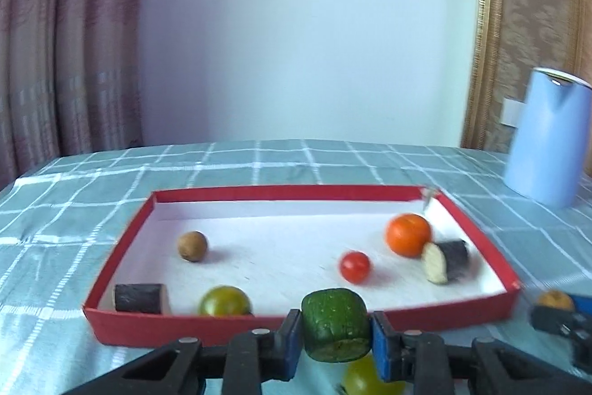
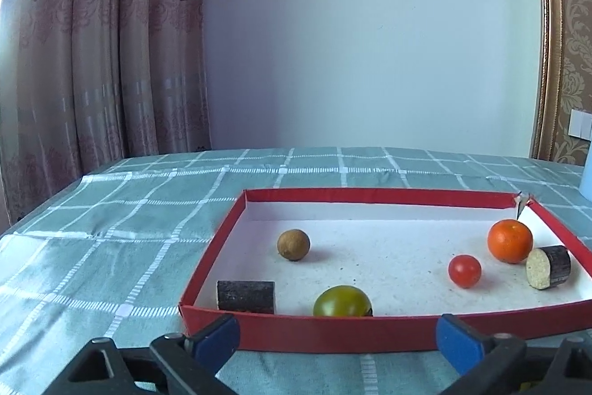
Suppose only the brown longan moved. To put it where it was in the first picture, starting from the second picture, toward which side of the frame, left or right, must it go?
left
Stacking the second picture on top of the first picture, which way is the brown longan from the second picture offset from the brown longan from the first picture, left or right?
right
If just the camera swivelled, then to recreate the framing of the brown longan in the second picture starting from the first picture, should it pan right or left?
left
